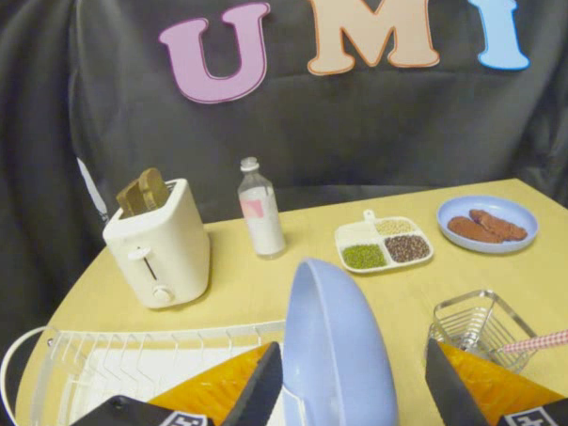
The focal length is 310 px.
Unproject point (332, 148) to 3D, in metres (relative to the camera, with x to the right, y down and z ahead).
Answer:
(0.131, -0.212, 0.847)

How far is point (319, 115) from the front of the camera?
0.801 m

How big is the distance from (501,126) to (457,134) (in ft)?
0.486

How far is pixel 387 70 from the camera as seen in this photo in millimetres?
717

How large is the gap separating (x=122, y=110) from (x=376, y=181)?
0.812 metres

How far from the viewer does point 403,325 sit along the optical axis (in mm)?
358

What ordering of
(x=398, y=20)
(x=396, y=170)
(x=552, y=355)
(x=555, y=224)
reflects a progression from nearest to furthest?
(x=552, y=355) → (x=555, y=224) → (x=398, y=20) → (x=396, y=170)

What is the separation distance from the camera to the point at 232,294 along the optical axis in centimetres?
48.5

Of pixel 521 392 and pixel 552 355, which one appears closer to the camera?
pixel 521 392

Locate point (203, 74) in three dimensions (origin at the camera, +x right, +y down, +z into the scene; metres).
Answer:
(-0.243, -0.428, 0.749)

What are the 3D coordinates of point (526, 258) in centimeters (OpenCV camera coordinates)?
(42.5, 9.0, 41.8)

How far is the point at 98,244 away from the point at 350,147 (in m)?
0.886

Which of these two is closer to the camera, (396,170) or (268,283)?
(268,283)

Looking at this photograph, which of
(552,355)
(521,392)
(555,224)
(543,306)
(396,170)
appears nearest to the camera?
(521,392)

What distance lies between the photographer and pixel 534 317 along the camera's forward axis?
30.2cm

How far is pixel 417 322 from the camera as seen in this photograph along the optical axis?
1.175 ft

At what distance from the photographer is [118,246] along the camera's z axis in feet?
1.359

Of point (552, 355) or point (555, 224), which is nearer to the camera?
point (552, 355)

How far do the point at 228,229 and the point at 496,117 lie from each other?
83.1 cm

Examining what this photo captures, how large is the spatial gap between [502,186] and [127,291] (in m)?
0.980

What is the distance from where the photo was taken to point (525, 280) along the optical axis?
0.372 m

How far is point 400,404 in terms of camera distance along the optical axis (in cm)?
24.9

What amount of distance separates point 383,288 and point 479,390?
0.374 metres
